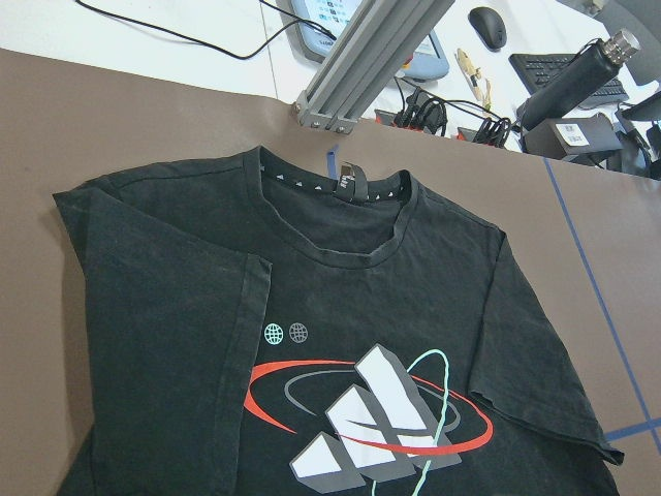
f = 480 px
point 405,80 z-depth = 82.1 cm.
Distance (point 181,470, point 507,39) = 114.7 cm.
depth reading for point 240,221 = 43.5 cm.
